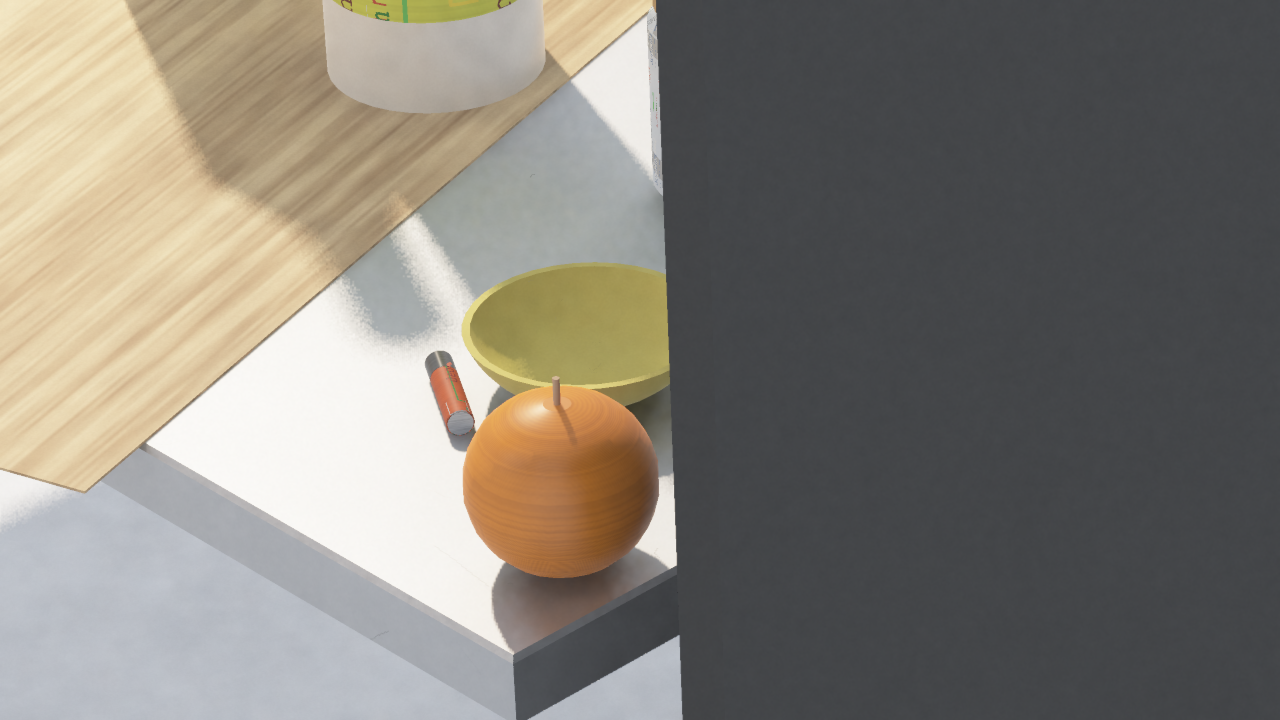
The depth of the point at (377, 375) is 6.4 feet.
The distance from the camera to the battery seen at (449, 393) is 6.3 feet.
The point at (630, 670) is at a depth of 9.5 feet.
